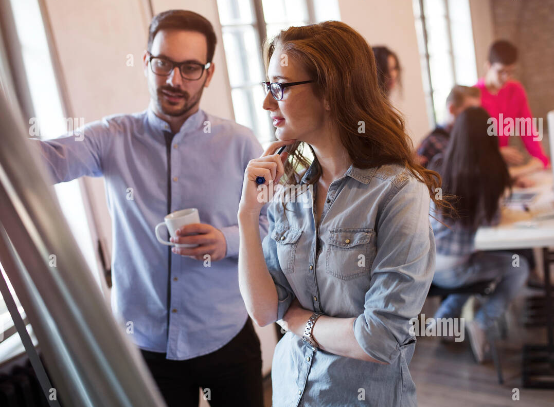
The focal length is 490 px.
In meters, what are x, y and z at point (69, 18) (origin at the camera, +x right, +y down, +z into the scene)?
(-0.53, -0.47, 1.27)

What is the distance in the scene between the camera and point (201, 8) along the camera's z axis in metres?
1.35

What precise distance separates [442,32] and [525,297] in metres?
2.13

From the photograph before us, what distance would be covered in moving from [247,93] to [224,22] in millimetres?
218

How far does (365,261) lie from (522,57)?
2407 millimetres

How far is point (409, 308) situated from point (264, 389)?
1062mm

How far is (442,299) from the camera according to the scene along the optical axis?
266cm

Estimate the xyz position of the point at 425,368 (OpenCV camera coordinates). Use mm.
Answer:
(741, 824, 2386)

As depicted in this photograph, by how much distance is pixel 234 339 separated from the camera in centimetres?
123

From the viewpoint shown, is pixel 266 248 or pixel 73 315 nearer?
pixel 73 315

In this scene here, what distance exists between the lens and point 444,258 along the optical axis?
221cm

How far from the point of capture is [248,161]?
1144 mm

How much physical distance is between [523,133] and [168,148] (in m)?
2.75

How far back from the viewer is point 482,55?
2.19m

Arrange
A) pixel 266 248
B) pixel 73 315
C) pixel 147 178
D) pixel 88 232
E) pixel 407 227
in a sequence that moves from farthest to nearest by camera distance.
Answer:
pixel 88 232 > pixel 147 178 > pixel 266 248 > pixel 407 227 > pixel 73 315

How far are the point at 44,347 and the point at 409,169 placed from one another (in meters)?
0.60

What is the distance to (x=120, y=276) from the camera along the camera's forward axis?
119 centimetres

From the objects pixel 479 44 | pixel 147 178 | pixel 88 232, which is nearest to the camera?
pixel 147 178

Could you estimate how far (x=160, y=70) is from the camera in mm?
1111

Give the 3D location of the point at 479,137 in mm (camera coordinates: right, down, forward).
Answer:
(862, -281, 2068)

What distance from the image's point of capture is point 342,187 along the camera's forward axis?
2.87 feet

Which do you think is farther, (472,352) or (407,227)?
(472,352)

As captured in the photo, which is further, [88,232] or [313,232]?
[88,232]
